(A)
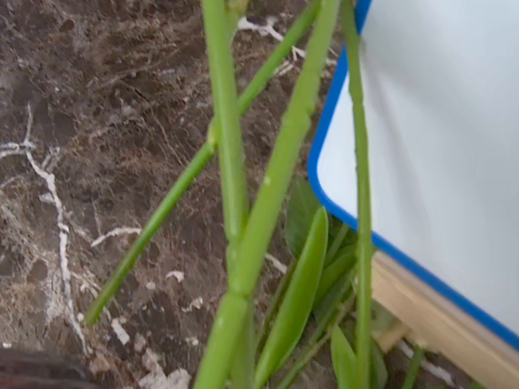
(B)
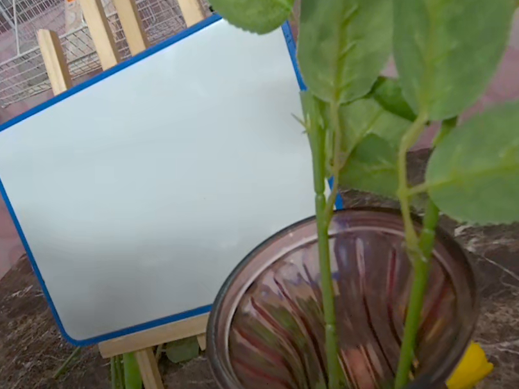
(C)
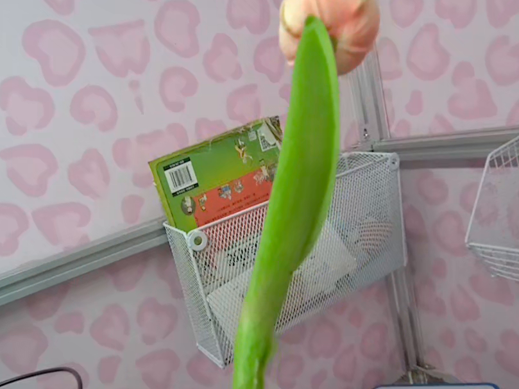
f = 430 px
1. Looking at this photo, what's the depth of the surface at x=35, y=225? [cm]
52.4 cm
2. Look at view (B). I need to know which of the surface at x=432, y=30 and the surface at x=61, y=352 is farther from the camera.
the surface at x=61, y=352
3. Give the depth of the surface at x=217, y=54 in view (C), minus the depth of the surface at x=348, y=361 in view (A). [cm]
40.7 cm
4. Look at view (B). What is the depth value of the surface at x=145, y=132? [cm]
36.5 cm
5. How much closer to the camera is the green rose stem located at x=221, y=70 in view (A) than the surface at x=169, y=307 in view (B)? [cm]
29.5 cm
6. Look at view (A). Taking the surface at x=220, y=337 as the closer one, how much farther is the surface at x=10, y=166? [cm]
27.3 cm
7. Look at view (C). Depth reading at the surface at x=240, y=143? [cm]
58.2 cm
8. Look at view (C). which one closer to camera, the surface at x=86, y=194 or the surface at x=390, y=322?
the surface at x=86, y=194
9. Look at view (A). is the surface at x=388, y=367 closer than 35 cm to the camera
yep
